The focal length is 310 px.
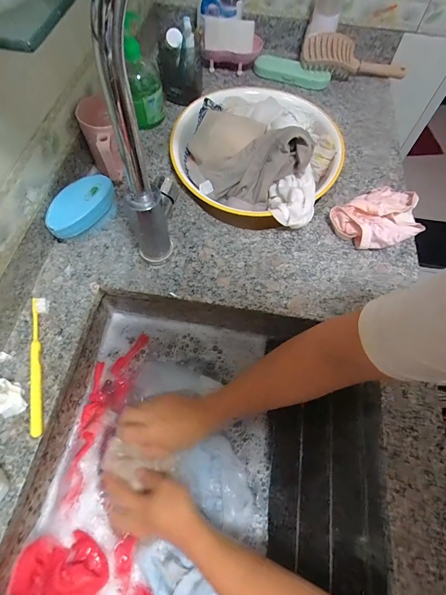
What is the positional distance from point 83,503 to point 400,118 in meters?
1.099

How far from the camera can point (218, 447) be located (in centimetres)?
43.7

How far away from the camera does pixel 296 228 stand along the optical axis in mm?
475

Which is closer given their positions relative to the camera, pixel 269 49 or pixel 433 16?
pixel 433 16

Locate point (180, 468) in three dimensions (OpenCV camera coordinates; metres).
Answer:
(-0.059, 0.237, 0.422)

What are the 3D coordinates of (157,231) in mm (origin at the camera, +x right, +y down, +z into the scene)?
(-88, -88, 407)

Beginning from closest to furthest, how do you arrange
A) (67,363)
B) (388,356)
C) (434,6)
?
(388,356) → (67,363) → (434,6)

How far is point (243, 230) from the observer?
1.625ft

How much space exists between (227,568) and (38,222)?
471mm

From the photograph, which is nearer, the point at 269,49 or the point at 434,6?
the point at 434,6

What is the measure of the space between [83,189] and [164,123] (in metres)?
0.254

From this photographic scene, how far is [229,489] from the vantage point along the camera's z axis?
0.404 metres

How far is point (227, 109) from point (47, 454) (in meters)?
0.621

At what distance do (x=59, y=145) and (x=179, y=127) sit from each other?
20.9 centimetres

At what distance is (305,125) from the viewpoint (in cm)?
54.2

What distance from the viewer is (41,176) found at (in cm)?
41.7

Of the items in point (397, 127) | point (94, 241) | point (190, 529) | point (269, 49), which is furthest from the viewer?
point (397, 127)

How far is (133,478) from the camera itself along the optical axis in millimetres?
407

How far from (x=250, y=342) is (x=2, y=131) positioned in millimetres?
431

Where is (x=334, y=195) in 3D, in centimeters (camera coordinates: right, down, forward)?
(19.4, -17.9, 53.4)

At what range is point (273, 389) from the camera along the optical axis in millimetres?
379

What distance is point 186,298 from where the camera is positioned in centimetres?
43.7

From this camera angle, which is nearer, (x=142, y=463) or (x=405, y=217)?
(x=142, y=463)
